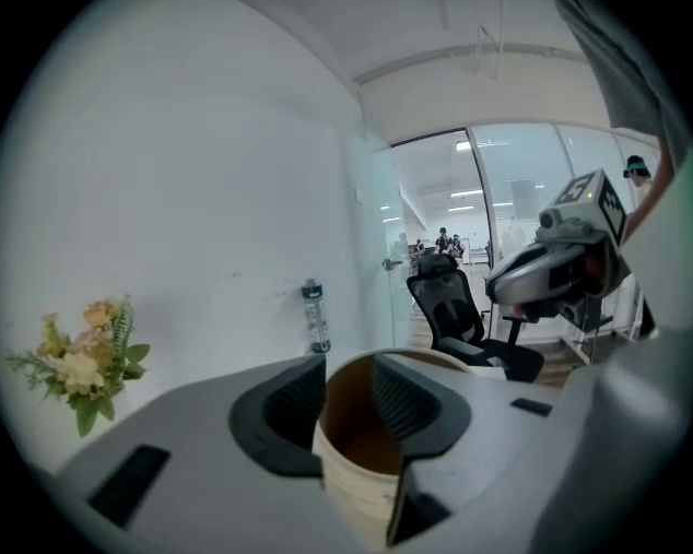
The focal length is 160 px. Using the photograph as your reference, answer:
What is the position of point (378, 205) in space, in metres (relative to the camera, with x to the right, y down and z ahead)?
(0.257, -0.568, 1.239)

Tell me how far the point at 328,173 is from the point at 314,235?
35.0 centimetres

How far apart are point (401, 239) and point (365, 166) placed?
95.4 cm

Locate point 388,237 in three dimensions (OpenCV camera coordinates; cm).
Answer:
(36.8, -34.5, 139.3)

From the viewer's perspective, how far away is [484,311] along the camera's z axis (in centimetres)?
203.9

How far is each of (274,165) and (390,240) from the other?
1.170 meters

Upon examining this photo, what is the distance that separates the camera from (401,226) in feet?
6.038

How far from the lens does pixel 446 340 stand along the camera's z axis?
0.680 m

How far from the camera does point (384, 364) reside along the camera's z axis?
9.0 cm

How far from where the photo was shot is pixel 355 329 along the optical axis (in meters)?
0.852

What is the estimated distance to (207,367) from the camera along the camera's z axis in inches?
11.03

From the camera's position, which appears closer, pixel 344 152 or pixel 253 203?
pixel 253 203

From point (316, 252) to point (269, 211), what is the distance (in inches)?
9.17

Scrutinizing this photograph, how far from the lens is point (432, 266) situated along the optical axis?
3.624 ft

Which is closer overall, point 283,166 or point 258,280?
point 258,280

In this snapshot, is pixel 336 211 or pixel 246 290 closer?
pixel 246 290

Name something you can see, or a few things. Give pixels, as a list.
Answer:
- tub (356, 479)

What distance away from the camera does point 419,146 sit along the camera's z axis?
2.245 m
